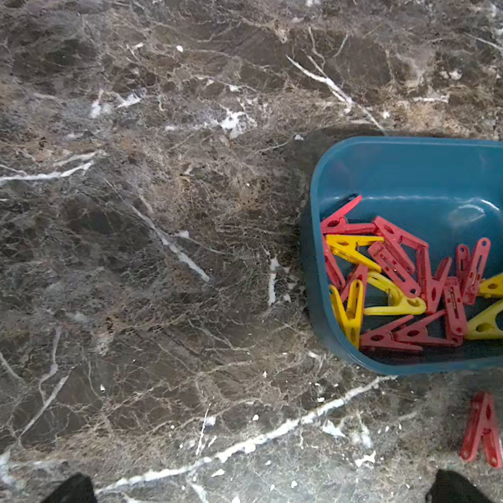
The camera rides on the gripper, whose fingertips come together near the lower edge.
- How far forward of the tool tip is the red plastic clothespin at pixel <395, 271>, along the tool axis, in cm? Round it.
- About 21 centimeters.
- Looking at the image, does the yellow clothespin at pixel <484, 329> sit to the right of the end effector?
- Yes.
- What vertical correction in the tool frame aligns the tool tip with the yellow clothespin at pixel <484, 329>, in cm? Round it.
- 8 centimeters down.
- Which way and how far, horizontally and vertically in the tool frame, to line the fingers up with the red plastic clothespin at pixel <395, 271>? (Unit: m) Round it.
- 0.12 meters right, 0.03 meters down.
